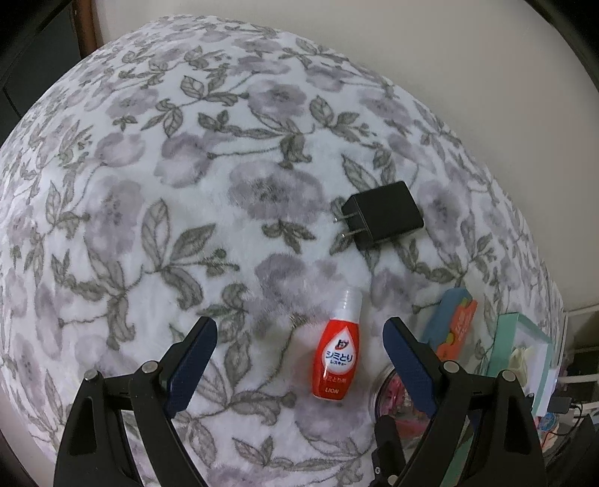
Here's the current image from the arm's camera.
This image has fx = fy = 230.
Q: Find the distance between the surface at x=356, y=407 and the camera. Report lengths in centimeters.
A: ~14.6 centimeters
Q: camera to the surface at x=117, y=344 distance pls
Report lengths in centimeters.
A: ~12.0 centimeters
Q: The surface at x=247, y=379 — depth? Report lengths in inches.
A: ~5.4 inches
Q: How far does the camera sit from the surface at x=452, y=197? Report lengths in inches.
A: ~8.1 inches
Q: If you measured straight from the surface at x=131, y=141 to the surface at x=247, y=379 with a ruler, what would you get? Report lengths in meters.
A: ~0.232 meters
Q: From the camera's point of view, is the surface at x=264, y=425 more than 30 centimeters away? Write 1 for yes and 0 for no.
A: 0
